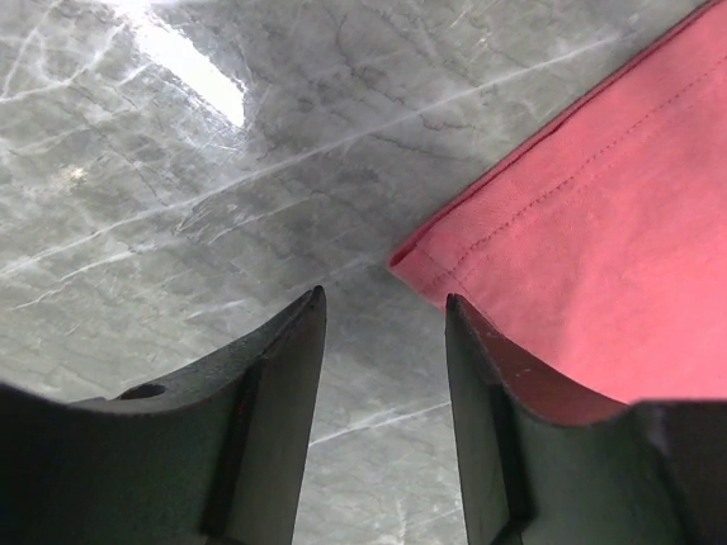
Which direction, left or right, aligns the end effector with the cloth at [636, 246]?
right
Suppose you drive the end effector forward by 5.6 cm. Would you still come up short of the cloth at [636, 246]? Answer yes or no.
No.
